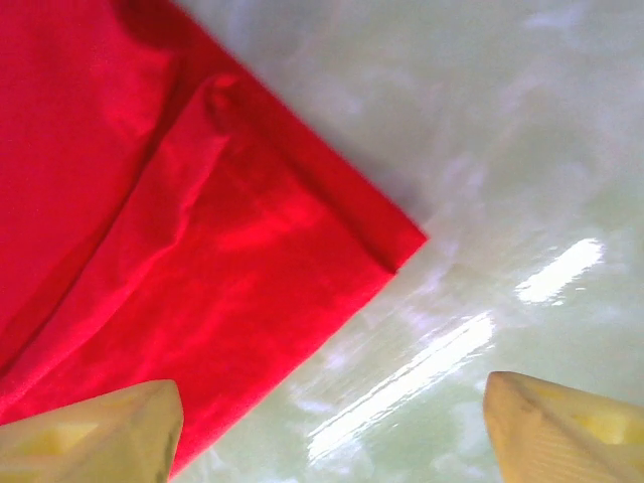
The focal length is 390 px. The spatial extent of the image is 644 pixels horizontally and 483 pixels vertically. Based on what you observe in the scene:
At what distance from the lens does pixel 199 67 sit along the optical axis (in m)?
0.133

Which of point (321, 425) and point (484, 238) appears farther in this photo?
point (321, 425)

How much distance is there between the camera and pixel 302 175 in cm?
13.4

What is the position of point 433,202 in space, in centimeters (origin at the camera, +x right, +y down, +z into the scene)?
(3.6, -1.3, 13.1)

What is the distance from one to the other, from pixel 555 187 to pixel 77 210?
0.586ft

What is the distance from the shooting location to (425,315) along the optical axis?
0.466 ft

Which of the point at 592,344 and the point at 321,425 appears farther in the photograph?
the point at 321,425

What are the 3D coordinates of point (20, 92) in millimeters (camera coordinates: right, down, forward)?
(-119, -59, 151)

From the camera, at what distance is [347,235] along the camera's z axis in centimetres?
13.5

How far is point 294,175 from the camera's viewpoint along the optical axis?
5.26 inches

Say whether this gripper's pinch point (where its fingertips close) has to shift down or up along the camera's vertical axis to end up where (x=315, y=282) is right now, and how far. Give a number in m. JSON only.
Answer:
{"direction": "up", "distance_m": 0.022}

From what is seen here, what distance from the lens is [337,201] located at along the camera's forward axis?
0.442ft

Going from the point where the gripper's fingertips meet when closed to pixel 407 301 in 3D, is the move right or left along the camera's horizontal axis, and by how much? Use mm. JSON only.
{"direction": "right", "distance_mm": 28}

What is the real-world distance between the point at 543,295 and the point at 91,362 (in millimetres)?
192

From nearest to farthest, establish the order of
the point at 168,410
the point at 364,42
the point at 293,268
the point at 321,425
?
1. the point at 168,410
2. the point at 364,42
3. the point at 293,268
4. the point at 321,425

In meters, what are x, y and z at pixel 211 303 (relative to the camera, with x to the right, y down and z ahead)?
(-0.045, 0.024, 0.156)

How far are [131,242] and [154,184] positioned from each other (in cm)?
2.5

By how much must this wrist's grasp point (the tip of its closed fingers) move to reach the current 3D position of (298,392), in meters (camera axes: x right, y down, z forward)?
(-0.013, 0.026, 0.070)

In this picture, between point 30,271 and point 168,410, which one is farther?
point 30,271

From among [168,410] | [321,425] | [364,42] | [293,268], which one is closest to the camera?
[168,410]

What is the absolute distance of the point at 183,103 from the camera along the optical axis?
0.447ft

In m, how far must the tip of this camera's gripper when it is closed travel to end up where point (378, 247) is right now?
0.057

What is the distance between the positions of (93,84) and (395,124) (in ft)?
0.364

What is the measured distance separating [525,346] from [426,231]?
2.13 inches

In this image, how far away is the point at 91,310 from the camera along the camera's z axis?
0.159 m

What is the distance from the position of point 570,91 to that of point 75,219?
18.6cm

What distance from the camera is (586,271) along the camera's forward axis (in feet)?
0.414
